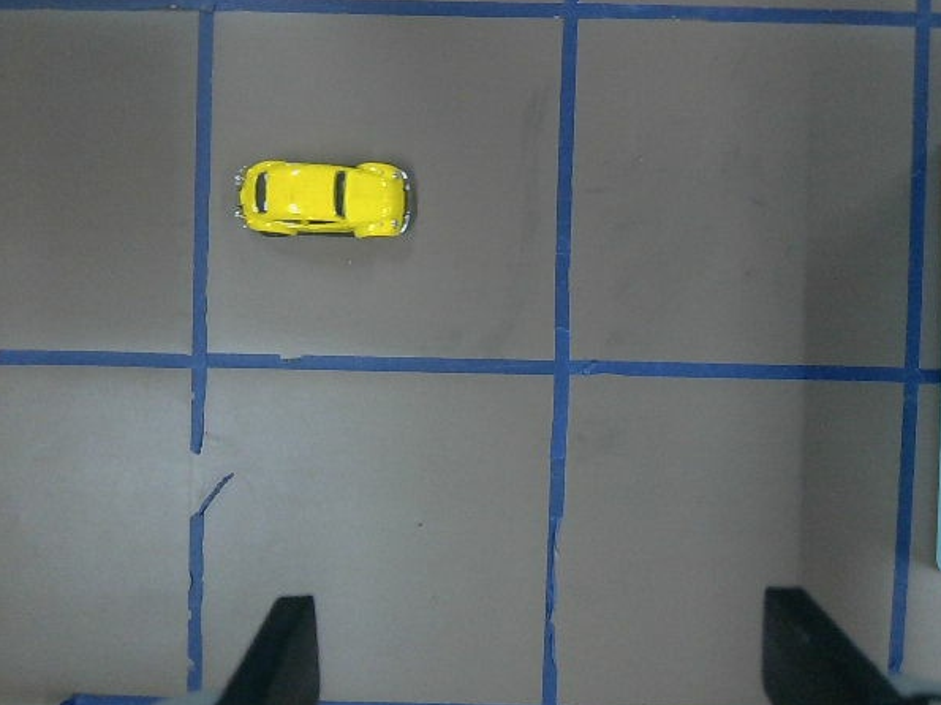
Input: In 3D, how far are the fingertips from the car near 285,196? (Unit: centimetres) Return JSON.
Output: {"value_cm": 36.8}
